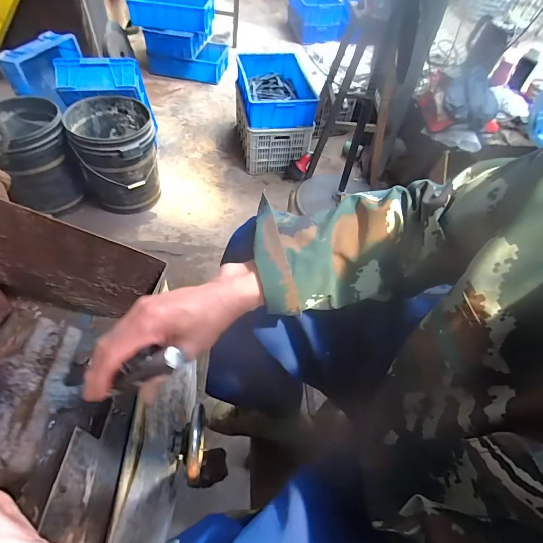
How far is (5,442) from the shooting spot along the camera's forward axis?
1.116ft

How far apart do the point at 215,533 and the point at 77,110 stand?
71.64 inches

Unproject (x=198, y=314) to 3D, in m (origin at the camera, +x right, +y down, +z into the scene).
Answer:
(-0.069, 0.041, 0.331)

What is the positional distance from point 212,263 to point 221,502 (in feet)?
2.975

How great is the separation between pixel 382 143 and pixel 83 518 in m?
2.045

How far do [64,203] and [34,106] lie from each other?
1.578 feet

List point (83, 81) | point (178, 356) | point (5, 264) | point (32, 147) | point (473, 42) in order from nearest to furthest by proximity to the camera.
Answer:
point (178, 356) < point (5, 264) < point (32, 147) < point (83, 81) < point (473, 42)

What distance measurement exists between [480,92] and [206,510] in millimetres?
1924

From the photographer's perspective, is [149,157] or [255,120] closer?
[149,157]

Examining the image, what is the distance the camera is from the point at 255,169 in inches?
80.19

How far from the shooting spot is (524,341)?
0.242 m

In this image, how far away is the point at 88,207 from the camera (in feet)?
5.702

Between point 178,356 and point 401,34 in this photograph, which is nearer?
point 178,356

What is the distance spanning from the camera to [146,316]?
313mm

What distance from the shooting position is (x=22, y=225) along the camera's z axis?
46.4cm

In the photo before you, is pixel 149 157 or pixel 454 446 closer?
pixel 454 446

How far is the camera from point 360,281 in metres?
0.367

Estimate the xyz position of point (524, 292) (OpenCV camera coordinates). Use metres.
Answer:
(0.167, 0.014, 0.232)

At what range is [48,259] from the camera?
50.5 cm

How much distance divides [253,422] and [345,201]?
20.42 inches

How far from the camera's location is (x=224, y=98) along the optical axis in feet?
8.502

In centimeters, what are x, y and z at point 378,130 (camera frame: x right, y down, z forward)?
(57.7, -76.0, 189.7)

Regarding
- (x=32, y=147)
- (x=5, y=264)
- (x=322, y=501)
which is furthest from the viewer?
(x=32, y=147)
